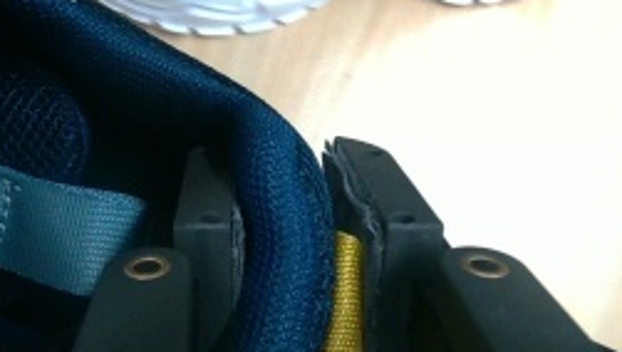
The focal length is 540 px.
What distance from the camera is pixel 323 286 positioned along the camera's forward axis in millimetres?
85

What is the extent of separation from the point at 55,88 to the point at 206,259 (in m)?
0.050

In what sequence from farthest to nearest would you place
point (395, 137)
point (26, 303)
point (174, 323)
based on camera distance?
point (395, 137)
point (26, 303)
point (174, 323)

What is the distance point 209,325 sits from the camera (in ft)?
0.264

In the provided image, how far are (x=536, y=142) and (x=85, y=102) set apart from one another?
20.0cm

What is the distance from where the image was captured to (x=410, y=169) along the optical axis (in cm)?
23.1

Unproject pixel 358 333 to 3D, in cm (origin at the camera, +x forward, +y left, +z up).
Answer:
(8.9, -0.8, -2.6)

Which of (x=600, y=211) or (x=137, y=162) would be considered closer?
(x=137, y=162)

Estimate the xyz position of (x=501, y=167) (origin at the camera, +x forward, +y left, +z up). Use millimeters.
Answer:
(240, -80, 3)

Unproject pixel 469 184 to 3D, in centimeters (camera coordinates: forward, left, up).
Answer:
(23.5, -6.6, -0.4)

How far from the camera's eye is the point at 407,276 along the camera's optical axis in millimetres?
84

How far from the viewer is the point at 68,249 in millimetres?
89

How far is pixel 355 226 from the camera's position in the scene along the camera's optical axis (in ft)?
0.303

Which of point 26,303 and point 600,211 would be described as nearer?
point 26,303

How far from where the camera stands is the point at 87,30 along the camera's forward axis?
0.094 meters

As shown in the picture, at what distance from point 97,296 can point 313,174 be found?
4.2 centimetres

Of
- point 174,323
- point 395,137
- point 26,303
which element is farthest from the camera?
point 395,137

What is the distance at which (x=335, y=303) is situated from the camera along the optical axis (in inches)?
3.52

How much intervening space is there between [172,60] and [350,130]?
13.7cm

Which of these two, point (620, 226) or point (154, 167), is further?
point (620, 226)

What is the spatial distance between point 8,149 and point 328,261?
2.49 inches

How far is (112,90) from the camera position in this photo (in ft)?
0.331
